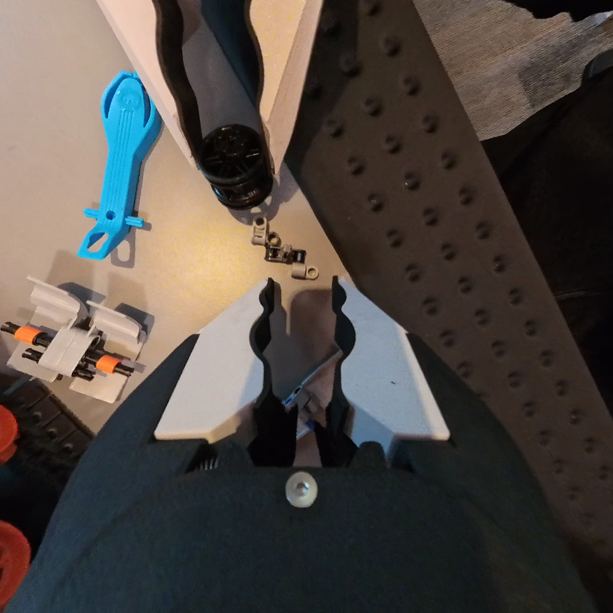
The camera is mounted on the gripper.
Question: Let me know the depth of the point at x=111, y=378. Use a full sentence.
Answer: The point at x=111, y=378 sits 0.143 m from the camera.

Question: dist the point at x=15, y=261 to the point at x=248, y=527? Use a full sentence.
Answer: distance from the point at x=15, y=261 to the point at x=248, y=527 is roughly 0.181 m

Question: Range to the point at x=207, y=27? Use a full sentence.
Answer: The scene depth at the point at x=207, y=27 is 0.141 m.

